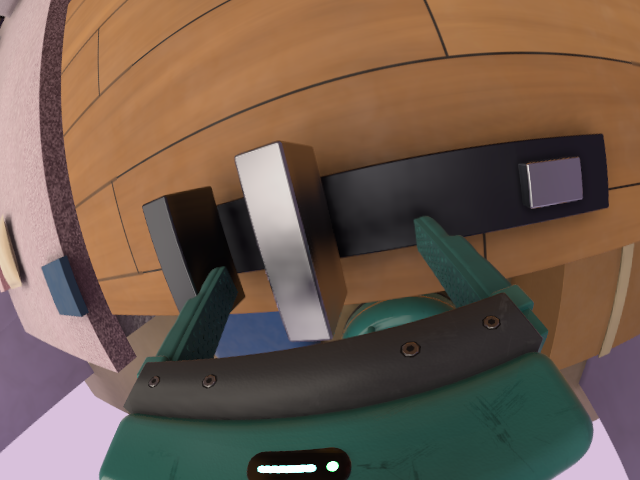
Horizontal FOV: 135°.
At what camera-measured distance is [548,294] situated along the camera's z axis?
594 millimetres

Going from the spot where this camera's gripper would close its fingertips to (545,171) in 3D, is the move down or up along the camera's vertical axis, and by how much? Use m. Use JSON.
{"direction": "up", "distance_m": 0.054}

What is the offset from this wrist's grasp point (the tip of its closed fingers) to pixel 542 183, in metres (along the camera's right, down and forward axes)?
(0.143, -0.047, -0.021)

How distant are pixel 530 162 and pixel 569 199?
4.1 centimetres

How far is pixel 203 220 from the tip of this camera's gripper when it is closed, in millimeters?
84

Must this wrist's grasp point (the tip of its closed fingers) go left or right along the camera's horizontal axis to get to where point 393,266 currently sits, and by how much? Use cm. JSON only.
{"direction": "right", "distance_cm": 5.8}

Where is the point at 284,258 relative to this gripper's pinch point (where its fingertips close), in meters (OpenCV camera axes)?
(-0.017, -0.002, -0.028)

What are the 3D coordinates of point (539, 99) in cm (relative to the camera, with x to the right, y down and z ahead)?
(17.0, -10.9, 14.1)

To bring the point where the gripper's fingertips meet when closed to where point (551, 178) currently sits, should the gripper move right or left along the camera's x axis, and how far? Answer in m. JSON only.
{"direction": "right", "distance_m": 0.150}

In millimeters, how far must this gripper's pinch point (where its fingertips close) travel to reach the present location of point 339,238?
41

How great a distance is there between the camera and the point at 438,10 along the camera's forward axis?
0.463 feet

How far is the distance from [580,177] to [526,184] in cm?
4.8

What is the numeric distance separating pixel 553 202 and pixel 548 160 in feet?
0.092

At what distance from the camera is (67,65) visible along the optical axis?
234 millimetres

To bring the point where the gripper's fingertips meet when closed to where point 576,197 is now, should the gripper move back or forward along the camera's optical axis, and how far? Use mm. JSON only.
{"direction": "back", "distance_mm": 27}

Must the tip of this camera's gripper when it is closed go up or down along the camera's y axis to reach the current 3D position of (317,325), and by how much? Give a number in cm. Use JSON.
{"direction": "down", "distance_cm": 3.2}

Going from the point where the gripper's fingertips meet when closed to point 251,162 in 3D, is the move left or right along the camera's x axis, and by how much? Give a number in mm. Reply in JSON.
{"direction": "left", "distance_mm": 31}

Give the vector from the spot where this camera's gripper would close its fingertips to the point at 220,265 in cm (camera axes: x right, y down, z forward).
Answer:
(-7.0, 0.7, 2.8)

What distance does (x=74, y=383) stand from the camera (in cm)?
189.7

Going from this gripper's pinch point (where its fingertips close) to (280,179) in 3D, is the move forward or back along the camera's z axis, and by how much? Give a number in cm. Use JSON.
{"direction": "back", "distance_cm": 3.8}
